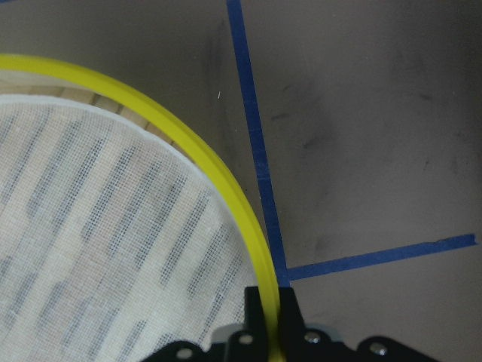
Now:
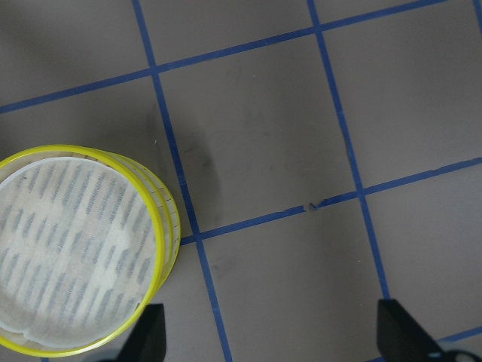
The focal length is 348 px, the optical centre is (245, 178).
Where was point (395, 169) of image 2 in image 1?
out of view
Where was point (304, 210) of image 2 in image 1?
[476, 242]
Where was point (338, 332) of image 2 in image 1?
out of view
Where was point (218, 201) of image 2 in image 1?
[324, 215]
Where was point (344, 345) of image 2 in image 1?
out of view
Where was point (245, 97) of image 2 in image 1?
[394, 24]
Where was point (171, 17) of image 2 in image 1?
out of view
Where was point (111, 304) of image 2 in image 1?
out of view
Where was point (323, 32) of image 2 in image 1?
out of view
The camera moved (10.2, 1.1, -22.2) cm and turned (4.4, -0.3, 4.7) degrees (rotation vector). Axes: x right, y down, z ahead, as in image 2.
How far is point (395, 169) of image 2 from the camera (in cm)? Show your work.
Match in image 1: out of view, so can't triangulate
Estimated depth: about 49.3 cm
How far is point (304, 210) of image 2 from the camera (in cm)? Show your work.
Match in image 1: (476, 242)
Lens distortion: small
Corrected for the turn = (476, 242) rotated by (-4.4, 0.3, -4.7) degrees = (488, 251)
Disparity in x = 488 - 304 = 184 px
Pixels from centre = 488 - 245 = 243 px
Depth = (focal length * move right - pixels from centre * move ahead) / disparity = (348 * 10.2 - 243 * (-22.2)) / 184 = (3549.6 - (-5394.6)) / 184 = 8944.2 / 184 = 48.6 cm
